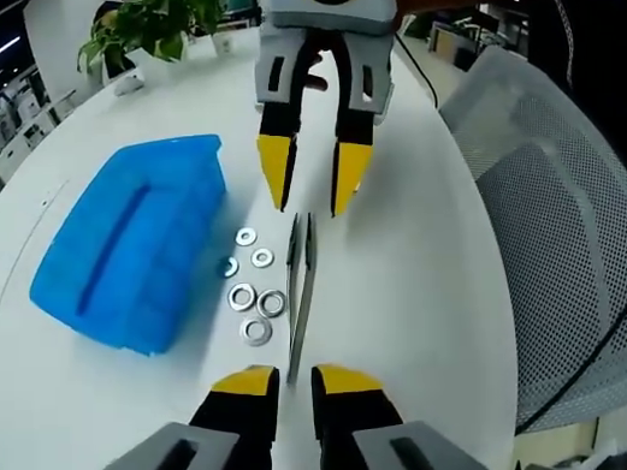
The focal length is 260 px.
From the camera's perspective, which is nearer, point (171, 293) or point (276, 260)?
point (171, 293)

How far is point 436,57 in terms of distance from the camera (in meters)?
3.835

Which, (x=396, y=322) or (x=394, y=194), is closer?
(x=396, y=322)

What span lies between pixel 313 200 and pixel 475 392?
0.624ft

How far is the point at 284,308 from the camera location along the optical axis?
6.00 inches

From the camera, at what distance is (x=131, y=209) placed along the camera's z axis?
20.2 centimetres

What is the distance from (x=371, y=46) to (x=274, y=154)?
0.096 m

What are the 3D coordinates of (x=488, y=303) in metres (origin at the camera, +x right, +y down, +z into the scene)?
(0.131, 0.048, 0.152)

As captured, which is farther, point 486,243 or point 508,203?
point 508,203

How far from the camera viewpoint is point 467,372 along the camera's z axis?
12.4cm

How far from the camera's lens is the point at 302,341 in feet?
0.457

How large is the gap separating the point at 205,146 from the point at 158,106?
1.102ft

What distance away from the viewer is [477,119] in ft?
0.975

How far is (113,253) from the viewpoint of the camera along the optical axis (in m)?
0.173

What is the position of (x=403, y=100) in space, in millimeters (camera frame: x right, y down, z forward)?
(149, -219, 354)

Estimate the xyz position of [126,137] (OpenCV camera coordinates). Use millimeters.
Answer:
(-296, -166, 309)

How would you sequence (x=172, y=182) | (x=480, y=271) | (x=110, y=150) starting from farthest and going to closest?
(x=110, y=150) → (x=172, y=182) → (x=480, y=271)

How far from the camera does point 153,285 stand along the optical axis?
0.117m

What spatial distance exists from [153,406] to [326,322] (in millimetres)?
125

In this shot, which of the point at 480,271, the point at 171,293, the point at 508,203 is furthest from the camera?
the point at 508,203

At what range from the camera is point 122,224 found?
19.1 cm

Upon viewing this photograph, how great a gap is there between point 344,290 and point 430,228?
0.091 meters

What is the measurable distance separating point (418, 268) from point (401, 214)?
0.051m
